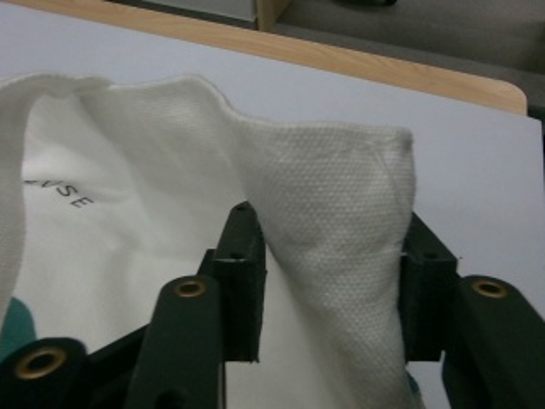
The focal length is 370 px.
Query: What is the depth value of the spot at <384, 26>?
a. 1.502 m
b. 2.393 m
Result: a
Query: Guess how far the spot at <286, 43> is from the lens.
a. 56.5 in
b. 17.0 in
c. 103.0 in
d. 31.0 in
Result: b
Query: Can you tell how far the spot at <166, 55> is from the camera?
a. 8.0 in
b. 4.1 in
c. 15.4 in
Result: c
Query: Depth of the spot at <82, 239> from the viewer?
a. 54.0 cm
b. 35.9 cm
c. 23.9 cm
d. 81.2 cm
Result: c
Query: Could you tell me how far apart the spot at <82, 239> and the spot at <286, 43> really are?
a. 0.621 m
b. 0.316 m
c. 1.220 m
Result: b
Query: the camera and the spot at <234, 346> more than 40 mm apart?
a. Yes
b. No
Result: a
